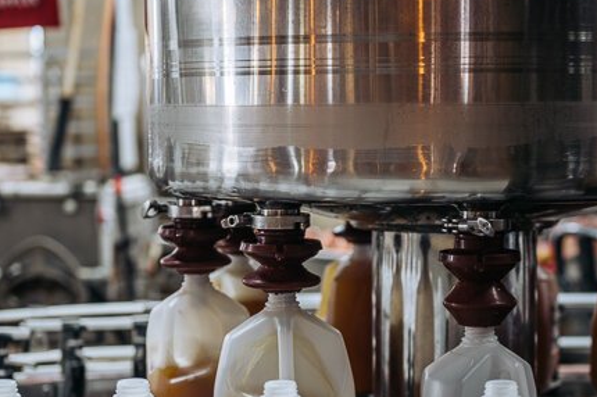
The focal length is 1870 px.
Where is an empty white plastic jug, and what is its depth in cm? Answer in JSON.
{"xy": [285, 361], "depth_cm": 213.2}
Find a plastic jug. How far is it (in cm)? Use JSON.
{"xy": [190, 349], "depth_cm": 230.7}
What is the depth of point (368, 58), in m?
1.956
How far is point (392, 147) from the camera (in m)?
1.966
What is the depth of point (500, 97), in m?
1.952
